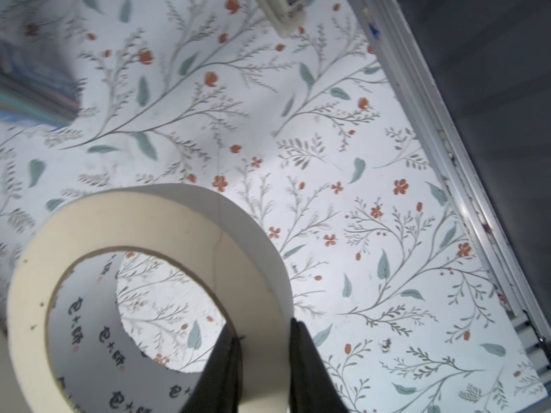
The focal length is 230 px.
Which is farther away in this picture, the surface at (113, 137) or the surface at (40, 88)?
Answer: the surface at (113, 137)
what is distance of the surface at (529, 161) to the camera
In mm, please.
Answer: 244 mm
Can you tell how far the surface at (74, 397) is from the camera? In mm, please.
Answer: 93 mm
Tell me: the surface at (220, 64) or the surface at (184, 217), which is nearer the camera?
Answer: the surface at (184, 217)
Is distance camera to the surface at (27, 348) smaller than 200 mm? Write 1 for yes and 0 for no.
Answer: 1
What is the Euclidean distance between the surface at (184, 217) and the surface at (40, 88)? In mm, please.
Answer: 248 mm
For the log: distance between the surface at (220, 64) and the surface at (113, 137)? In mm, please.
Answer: 142 mm
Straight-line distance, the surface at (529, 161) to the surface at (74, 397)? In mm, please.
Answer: 389 mm
